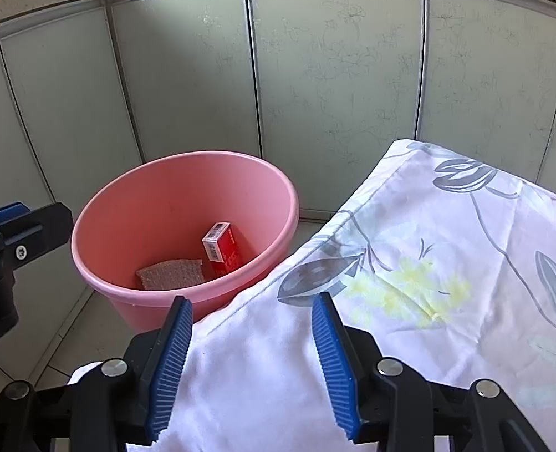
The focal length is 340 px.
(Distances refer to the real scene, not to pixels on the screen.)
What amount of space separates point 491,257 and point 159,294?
0.281m

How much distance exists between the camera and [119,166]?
2.900 ft

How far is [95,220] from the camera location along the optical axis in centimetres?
33.3

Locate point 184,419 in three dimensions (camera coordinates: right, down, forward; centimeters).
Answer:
(-5.3, 11.4, 17.3)

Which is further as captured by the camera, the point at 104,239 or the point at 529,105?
the point at 529,105

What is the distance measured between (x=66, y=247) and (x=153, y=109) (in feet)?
1.467

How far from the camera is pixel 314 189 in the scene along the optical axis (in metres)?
0.948

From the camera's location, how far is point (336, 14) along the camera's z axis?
638mm

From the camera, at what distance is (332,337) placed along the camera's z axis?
0.301ft

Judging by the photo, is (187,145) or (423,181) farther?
(187,145)

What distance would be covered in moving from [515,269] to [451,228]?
0.075m

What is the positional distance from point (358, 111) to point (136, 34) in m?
0.604

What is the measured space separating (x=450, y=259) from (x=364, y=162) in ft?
2.068

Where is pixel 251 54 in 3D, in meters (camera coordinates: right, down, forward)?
(-0.056, -0.405, 0.734)

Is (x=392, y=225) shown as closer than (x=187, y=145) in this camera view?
Yes

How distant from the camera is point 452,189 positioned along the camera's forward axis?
34.1 centimetres

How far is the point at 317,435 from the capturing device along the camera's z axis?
0.168 metres

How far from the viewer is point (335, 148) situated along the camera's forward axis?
85.3cm

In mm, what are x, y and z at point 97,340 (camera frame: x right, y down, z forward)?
(-441, 288, 731)

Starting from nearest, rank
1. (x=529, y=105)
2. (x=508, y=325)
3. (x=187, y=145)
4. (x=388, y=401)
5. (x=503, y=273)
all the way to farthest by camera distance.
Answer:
(x=388, y=401) < (x=508, y=325) < (x=503, y=273) < (x=529, y=105) < (x=187, y=145)

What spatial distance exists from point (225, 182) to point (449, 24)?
61.7cm

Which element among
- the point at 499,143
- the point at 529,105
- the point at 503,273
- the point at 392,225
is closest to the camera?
the point at 503,273

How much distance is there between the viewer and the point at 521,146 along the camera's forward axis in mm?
716
